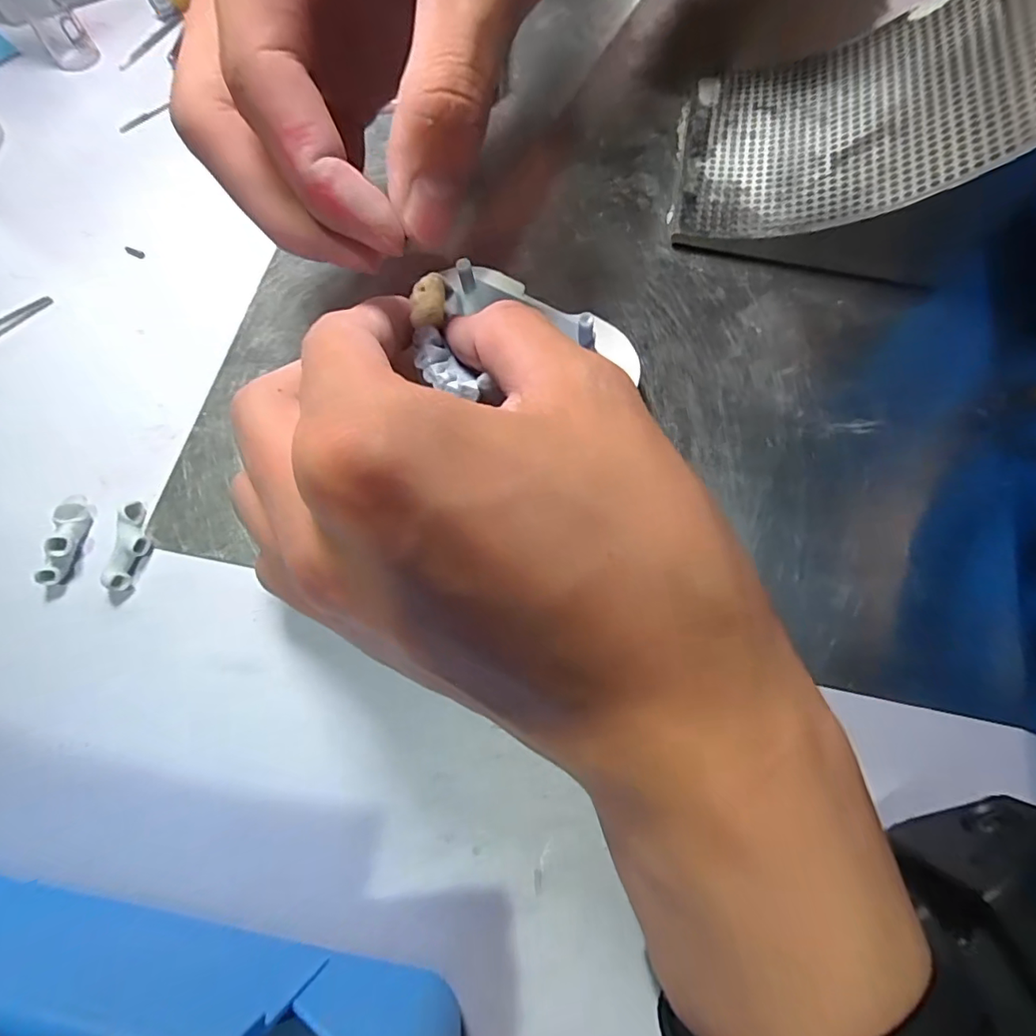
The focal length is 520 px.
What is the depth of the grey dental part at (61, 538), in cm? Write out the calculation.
Edges: (81, 497), (47, 587)
True span ≈ 2.9 cm
Apparent span = √((81 - 47)² + (587 - 497)²) = 96 px
Depth = focal length · true span / apparent span = 520 · 2.9 / 96 = 15.7 cm
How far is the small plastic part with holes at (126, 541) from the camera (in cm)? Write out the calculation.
Edges: (141, 502), (117, 593)
True span ≈ 2.8 cm
Apparent span = √((141 - 117)² + (593 - 502)²) = 94 px
Depth = focal length · true span / apparent span = 520 · 2.8 / 94 = 15.5 cm
